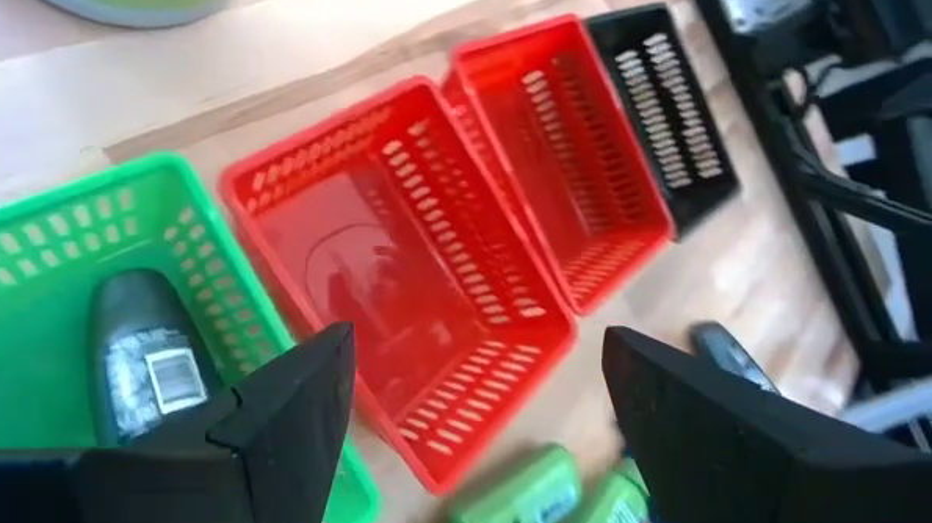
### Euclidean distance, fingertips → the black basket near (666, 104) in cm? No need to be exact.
36

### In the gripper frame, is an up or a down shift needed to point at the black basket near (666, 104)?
up

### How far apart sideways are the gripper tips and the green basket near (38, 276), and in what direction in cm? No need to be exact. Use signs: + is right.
-16

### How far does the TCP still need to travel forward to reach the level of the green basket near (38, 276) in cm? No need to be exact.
7

